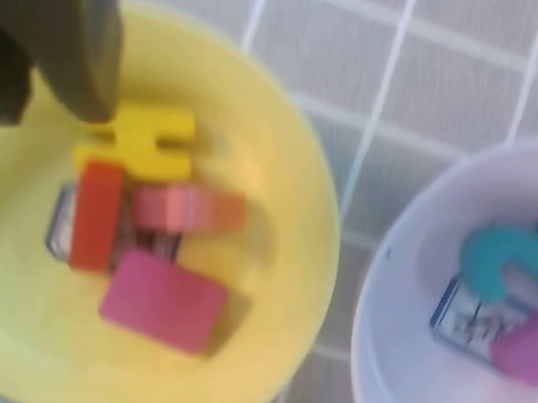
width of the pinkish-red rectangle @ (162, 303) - 2.2 cm
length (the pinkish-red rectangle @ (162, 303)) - 3.2 cm
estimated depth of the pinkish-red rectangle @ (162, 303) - 19.7 cm
